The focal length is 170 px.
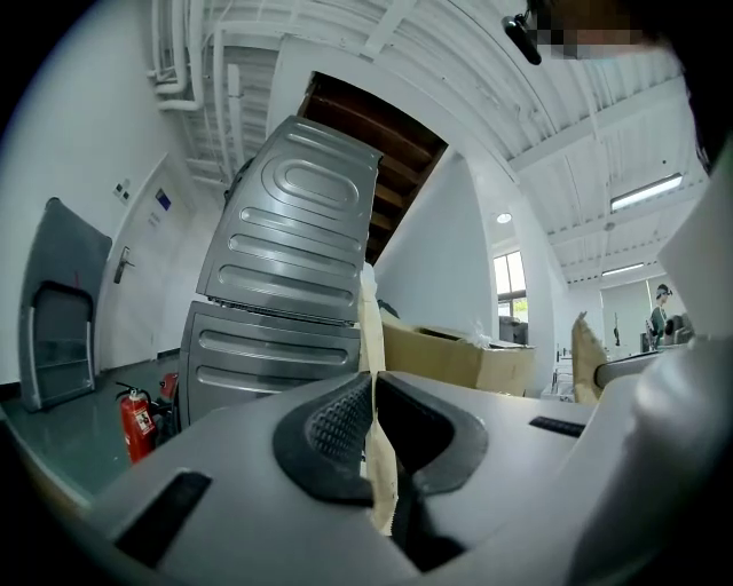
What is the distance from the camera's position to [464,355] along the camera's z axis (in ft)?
1.390

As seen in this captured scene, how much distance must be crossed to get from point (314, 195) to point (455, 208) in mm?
1208

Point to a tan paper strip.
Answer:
(370, 325)

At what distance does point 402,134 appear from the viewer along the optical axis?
3.853 feet

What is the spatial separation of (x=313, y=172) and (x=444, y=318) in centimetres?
115.4

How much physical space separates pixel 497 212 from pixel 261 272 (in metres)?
2.527

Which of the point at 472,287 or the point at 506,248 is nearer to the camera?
the point at 472,287

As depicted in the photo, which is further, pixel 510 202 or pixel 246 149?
pixel 510 202

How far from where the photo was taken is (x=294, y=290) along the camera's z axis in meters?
0.460

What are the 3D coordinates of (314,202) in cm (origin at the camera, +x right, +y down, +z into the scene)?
(-18.0, -29.4, 52.4)

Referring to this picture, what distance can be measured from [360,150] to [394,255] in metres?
1.343

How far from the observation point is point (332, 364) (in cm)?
47.4

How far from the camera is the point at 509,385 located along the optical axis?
45.4 cm

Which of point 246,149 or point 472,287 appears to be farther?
point 246,149

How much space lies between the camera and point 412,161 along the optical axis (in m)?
1.394

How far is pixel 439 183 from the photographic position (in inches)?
57.87

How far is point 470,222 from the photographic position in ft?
3.658

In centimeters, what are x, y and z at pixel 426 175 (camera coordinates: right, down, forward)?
(55.9, -110.9, 144.4)
